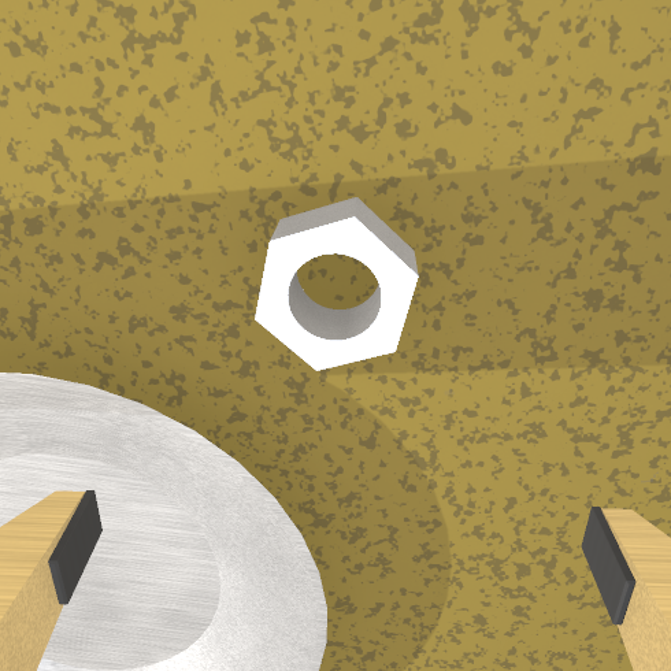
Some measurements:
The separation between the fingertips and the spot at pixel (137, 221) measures 109 mm.
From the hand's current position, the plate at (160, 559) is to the left.
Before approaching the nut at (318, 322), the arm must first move 8 mm to the left and 2 mm up.
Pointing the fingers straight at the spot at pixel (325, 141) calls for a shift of 6 mm to the left and 49 mm up.
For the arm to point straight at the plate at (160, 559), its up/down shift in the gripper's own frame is 97 mm down.
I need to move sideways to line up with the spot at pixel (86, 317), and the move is 79 mm to the left.
